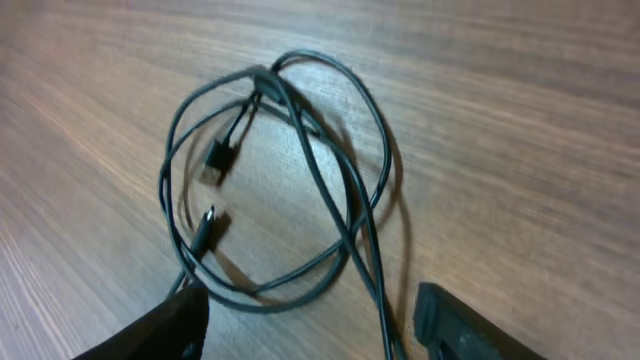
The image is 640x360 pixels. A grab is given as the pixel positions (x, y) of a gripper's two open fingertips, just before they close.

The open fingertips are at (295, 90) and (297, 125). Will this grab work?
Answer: No

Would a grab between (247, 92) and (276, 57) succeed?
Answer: No

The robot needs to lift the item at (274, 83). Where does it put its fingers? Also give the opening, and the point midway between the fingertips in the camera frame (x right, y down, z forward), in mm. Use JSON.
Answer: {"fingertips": [[290, 168], [334, 135]], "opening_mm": 31, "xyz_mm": [-3, -14, 175]}

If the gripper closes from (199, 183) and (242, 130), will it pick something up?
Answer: No

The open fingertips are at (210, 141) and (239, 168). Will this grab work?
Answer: Yes

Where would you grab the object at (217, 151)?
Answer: [[200, 135], [248, 181]]

